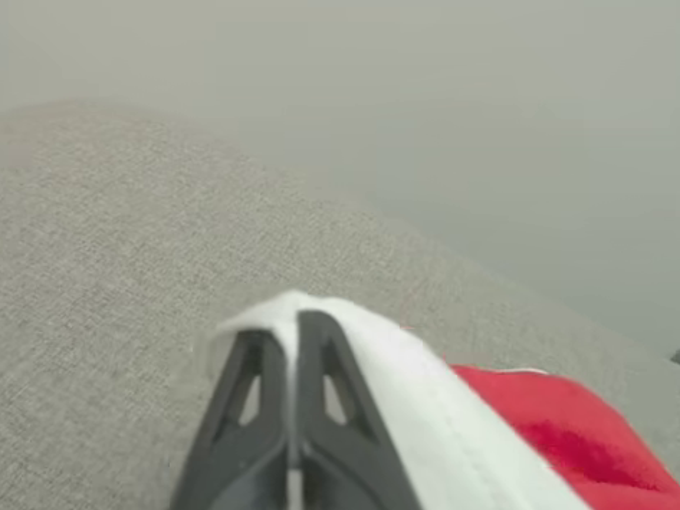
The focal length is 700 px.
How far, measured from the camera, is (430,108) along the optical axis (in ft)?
2.27

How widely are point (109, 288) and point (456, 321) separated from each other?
0.16 meters

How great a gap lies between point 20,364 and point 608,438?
19.0cm

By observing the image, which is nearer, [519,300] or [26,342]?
[26,342]

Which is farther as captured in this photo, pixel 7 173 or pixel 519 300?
pixel 519 300

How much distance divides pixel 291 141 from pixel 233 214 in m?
0.41

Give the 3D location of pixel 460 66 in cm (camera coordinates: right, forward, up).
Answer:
(11.2, 66.8, 17.6)

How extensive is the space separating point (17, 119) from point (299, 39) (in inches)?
14.92

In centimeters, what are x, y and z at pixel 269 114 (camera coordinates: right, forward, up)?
(-7.5, 74.1, 14.9)

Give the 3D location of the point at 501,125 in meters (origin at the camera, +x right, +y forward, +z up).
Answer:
(0.152, 0.680, 0.123)

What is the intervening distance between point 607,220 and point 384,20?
0.941 ft

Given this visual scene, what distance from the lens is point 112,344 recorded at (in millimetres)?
239

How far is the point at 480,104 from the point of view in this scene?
2.219ft

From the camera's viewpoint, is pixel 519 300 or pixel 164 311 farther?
pixel 519 300

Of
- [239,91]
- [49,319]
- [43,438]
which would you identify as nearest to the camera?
[43,438]

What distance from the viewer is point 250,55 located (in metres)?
0.72

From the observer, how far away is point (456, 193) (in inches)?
28.39

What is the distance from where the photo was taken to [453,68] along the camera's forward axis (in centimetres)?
67.0

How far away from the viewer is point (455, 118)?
68.9 centimetres

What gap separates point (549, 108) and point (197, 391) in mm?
524

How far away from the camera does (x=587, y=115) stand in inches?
25.82

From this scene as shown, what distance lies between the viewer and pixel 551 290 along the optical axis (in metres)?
0.74

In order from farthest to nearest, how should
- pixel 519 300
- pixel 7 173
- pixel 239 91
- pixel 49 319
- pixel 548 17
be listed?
pixel 239 91 → pixel 548 17 → pixel 519 300 → pixel 7 173 → pixel 49 319
